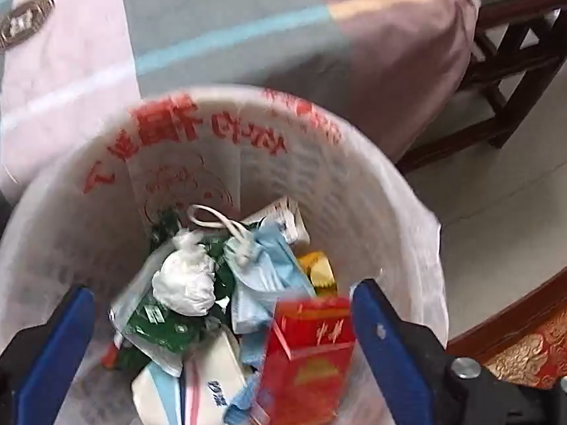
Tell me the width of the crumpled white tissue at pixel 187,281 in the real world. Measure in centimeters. 4.1 centimeters
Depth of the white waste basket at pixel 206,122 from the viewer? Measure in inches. 11.0 inches
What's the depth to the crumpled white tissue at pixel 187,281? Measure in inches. 10.2 inches
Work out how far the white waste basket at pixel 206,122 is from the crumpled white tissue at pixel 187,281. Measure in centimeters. 10.8 centimeters
